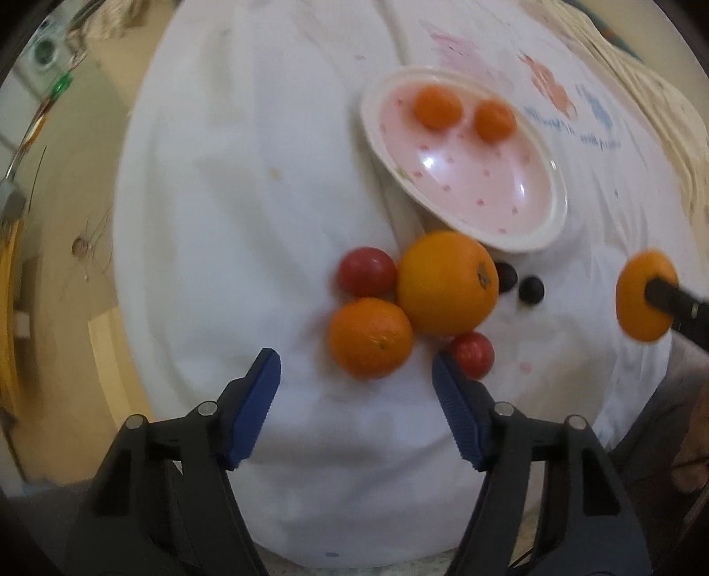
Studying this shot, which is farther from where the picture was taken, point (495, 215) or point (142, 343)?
point (495, 215)

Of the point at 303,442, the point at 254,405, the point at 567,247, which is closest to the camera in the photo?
the point at 254,405

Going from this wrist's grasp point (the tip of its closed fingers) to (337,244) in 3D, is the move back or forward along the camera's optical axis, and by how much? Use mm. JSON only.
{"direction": "forward", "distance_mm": 31}

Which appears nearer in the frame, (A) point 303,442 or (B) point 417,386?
(A) point 303,442

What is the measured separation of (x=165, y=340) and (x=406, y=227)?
0.170m

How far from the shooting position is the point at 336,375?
146mm

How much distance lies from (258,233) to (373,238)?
70 mm

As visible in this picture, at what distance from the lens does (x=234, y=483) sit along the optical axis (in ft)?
0.400

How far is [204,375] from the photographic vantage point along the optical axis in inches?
4.92

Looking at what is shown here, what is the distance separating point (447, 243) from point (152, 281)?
0.183 metres

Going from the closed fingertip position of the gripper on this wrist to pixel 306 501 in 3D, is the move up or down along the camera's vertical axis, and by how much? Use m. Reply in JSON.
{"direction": "down", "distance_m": 0.096}

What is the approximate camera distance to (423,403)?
5.87 inches

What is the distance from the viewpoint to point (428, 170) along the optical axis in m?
0.196

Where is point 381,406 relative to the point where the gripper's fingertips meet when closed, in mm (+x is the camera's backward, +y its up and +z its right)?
(-14, -35, 14)

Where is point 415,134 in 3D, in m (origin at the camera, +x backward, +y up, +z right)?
(-0.202, 0.127, 0.050)

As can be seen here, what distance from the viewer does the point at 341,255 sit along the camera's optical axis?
161mm

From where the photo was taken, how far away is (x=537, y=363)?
16.9cm

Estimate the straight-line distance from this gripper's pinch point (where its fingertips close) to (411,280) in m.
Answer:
0.048

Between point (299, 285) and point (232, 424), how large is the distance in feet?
0.305

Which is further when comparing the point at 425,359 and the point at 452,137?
the point at 452,137

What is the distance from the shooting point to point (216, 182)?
0.455 feet

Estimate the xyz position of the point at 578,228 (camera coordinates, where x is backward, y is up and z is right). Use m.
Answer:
(-0.208, 0.058, 0.228)

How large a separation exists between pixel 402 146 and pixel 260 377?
0.189 metres

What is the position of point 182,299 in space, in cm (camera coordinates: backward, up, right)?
(-12.9, -0.8, -9.6)

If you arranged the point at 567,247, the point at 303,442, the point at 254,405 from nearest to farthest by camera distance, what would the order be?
1. the point at 254,405
2. the point at 303,442
3. the point at 567,247

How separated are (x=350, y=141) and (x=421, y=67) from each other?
12.8 centimetres

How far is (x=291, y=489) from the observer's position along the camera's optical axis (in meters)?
0.124
